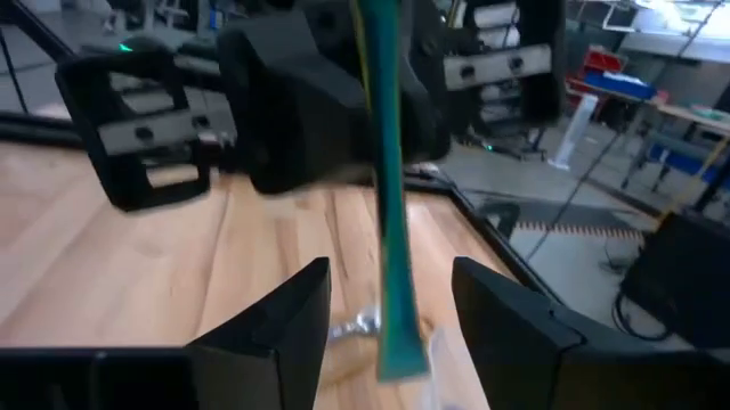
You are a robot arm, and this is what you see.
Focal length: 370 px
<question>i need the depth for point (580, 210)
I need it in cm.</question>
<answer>Close to 321cm.</answer>
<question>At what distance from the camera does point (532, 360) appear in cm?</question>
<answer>Close to 7cm.</answer>
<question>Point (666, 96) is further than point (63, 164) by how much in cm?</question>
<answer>by 352cm</answer>
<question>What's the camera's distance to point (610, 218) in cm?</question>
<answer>Around 320cm.</answer>
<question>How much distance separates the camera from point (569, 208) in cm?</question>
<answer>Its depth is about 318cm.</answer>
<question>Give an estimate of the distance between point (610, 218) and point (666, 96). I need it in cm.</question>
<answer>My estimate is 192cm.</answer>
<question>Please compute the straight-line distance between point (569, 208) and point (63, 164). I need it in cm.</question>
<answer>I'd say 347cm.</answer>
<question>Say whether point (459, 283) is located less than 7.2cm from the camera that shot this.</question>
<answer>no</answer>
